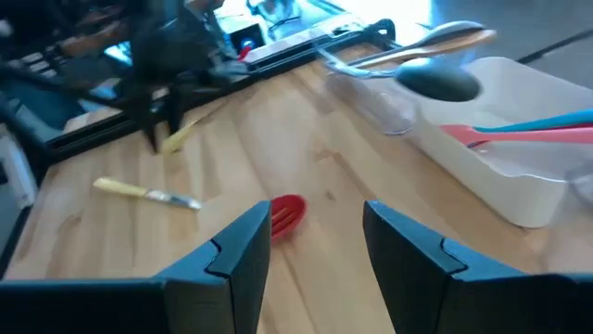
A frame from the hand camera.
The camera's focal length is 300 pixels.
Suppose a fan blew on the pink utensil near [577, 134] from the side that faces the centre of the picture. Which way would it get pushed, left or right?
Right
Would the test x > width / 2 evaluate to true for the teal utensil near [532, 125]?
Yes
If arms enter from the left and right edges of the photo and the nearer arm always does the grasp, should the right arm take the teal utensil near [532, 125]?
Yes
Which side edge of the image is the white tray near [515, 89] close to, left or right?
Right
